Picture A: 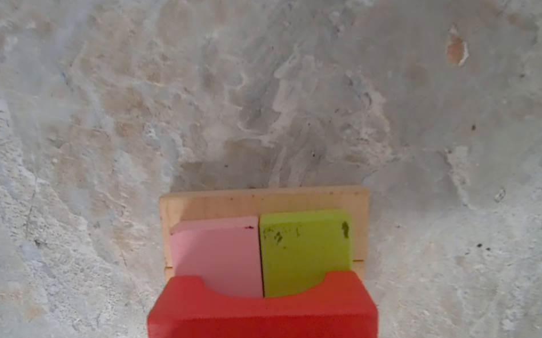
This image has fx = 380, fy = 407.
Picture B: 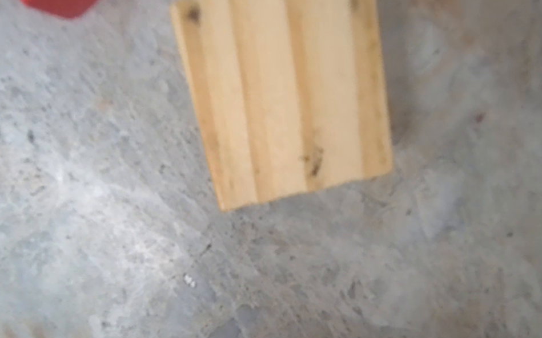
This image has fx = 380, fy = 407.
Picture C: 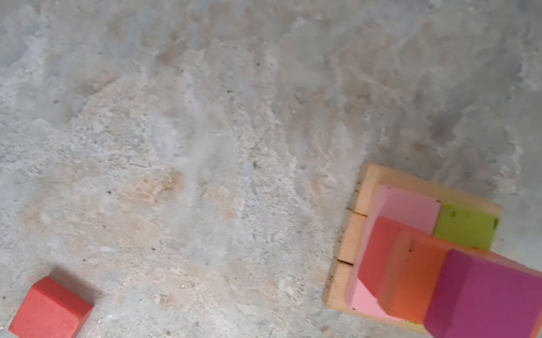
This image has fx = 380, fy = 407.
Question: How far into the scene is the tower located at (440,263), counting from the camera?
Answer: 13.9 centimetres

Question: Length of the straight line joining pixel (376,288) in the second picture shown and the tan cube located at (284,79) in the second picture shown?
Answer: 4.6 centimetres

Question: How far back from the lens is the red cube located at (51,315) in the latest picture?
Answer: 19.4 centimetres

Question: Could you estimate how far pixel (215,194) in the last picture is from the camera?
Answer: 21.0 centimetres

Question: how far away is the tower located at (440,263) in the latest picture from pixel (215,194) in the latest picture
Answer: 11.9 centimetres

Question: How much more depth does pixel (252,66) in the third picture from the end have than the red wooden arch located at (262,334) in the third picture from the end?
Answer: 5.4 centimetres

